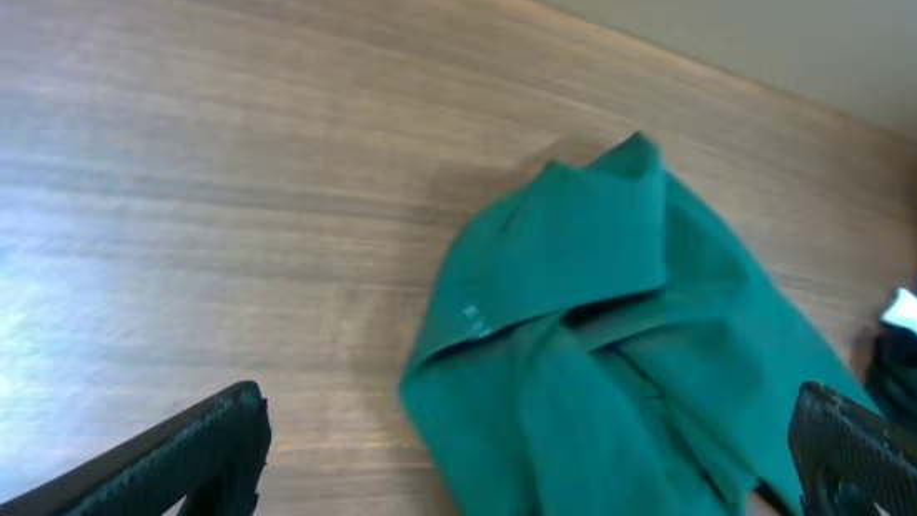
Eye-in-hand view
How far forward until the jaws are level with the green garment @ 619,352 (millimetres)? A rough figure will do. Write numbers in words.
Two hundred twenty millimetres.

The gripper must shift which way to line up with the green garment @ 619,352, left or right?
Right.

